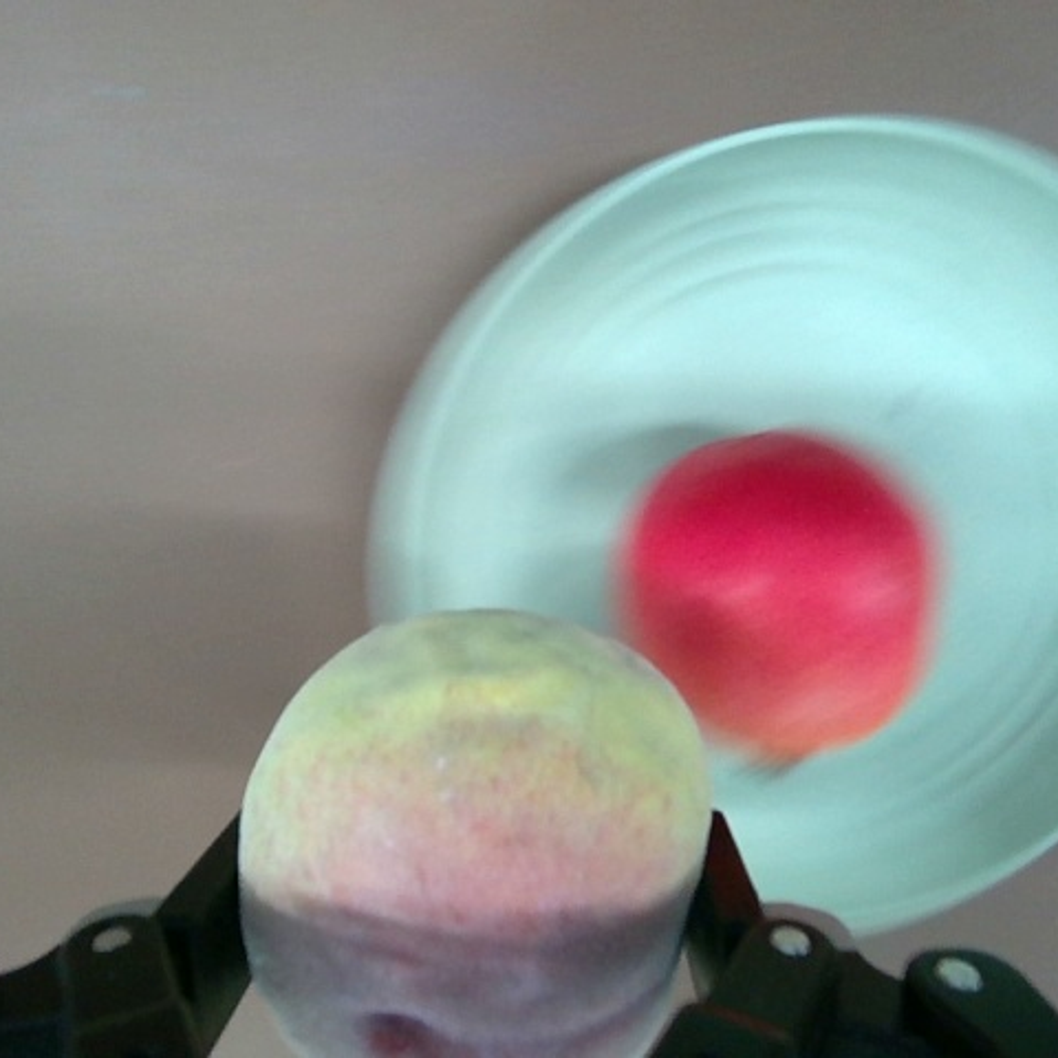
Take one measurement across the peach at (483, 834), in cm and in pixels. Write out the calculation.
True size ≈ 6.8 cm
Opposite edges: (241, 834), (706, 834)
Size in the image = 706 - 241 = 465 px
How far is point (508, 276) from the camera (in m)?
0.219
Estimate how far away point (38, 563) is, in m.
0.244
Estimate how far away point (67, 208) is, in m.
0.221
